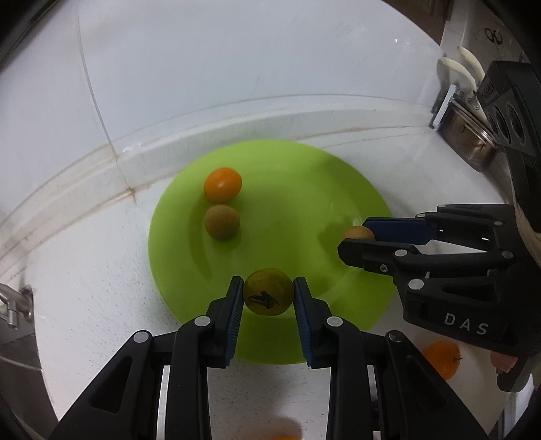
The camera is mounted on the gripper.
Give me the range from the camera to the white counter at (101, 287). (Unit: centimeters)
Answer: The white counter at (101, 287) is at a depth of 13.8 centimeters.
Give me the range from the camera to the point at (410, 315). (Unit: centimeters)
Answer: The point at (410, 315) is at a depth of 6.0 centimeters.
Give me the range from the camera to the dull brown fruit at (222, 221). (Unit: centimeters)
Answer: The dull brown fruit at (222, 221) is at a depth of 15.6 centimeters.
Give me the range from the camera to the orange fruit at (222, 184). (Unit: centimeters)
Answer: The orange fruit at (222, 184) is at a depth of 17.3 centimeters.
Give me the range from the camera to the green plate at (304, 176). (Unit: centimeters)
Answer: The green plate at (304, 176) is at a depth of 21.3 centimeters.
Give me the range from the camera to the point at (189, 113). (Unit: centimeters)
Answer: The point at (189, 113) is at a depth of 18.2 centimeters.
